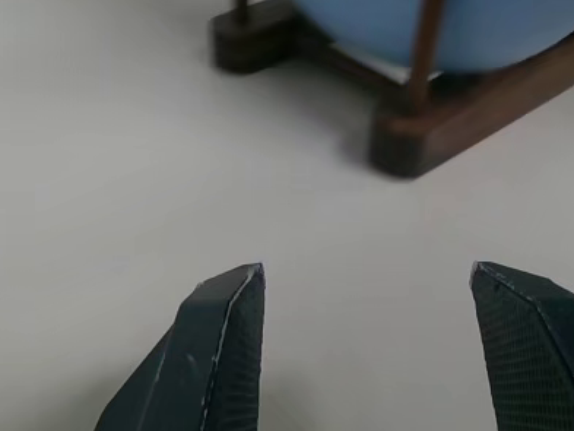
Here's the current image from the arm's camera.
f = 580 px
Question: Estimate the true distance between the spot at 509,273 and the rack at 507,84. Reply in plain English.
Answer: Just about 15.3 cm.

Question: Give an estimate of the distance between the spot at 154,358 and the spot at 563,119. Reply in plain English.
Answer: 21.9 cm or so.

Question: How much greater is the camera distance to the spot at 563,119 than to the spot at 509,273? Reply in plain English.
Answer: Something like 14.6 cm.

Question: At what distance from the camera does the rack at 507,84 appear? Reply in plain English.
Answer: The depth is 22.2 cm.

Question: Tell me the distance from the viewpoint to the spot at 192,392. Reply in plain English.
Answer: About 6.6 cm from the camera.

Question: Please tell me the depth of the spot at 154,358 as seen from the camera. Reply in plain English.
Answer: Roughly 7.2 cm.

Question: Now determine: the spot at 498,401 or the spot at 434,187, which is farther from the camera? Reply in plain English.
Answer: The farther one is the spot at 434,187.

